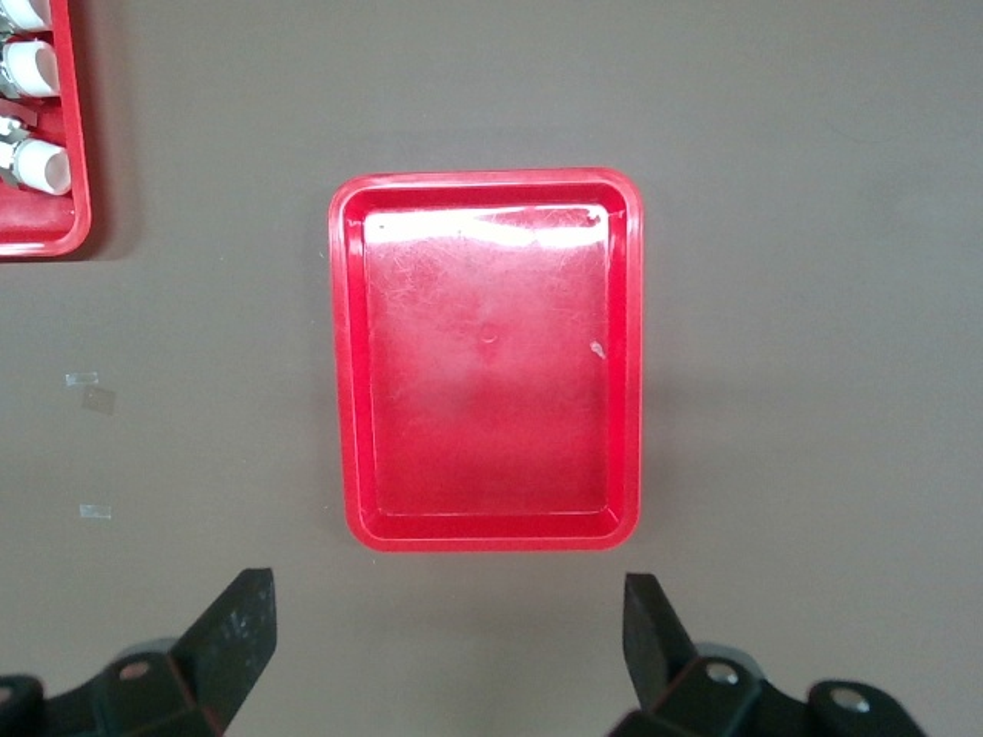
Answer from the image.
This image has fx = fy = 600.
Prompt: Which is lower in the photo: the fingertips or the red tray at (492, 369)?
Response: In the photo, the fingertips appear lower than the red tray at (492, 369).

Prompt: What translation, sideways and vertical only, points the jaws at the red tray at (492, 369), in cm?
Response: Approximately 1.1cm right and 1.7cm up.

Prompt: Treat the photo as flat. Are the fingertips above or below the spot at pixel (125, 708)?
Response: In the photo, the fingertips are above the spot at pixel (125, 708).

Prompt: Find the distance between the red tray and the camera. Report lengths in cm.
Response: The red tray sits about 54.4cm away.

